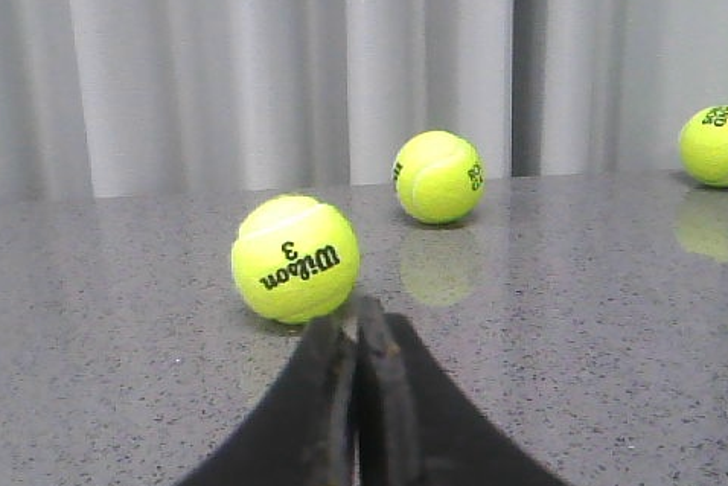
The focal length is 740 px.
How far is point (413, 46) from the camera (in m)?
0.671
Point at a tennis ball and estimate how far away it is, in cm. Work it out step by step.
Position in the image: (296, 247)
Opposite edges: (236, 239), (356, 279)
Apparent span = sqrt((356 - 236)^2 + (279 - 239)^2) = 126 px
True span ≈ 6.6 cm
Distance = focal length * true span / apparent span = 740 * 6.6 / 126 = 38.8 cm
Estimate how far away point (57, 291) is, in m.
0.465
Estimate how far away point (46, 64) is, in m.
0.664
